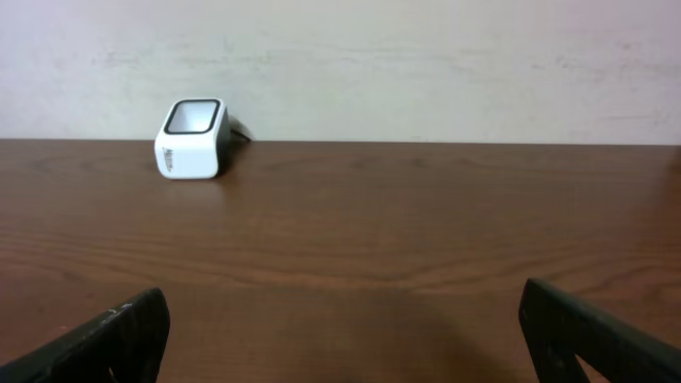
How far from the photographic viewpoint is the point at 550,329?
0.268ft

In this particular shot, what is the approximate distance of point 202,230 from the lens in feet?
1.31

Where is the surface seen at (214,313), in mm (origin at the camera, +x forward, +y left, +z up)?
(297, 106, -107)

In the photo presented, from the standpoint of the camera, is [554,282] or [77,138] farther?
[77,138]

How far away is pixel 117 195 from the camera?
46.7cm

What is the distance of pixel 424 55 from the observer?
0.52 metres

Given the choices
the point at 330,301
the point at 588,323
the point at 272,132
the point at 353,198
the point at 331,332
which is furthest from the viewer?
the point at 272,132

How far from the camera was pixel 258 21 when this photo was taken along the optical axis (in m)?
0.52

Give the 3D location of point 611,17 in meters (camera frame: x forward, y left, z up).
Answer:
(0.476, -0.381, 0.240)

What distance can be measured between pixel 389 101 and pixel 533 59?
0.22 metres

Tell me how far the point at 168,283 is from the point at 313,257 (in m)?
0.14

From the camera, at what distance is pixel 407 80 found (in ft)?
1.77

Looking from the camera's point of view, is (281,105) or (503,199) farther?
(281,105)

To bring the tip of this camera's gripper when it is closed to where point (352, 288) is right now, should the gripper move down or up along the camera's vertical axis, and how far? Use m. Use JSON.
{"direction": "down", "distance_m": 0.056}

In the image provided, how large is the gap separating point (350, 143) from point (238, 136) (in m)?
0.20

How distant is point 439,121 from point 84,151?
0.61 metres

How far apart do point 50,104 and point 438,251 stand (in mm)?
703

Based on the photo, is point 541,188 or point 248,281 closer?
point 248,281

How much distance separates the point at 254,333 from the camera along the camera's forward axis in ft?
0.92

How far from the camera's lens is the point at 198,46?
539 mm

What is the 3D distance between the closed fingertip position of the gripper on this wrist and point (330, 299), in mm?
222

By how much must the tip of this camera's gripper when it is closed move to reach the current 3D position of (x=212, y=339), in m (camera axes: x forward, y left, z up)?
(0.180, 0.100, -0.085)

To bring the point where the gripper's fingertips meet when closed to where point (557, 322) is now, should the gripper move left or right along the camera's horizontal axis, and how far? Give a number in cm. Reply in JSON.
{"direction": "right", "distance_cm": 5.1}

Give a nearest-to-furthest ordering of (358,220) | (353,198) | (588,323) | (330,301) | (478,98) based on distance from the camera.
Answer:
1. (588,323)
2. (330,301)
3. (358,220)
4. (353,198)
5. (478,98)

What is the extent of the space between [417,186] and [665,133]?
1.444 ft

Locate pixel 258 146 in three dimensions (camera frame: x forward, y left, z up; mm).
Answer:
(597, 137, 76)

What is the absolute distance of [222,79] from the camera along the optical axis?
1.847ft
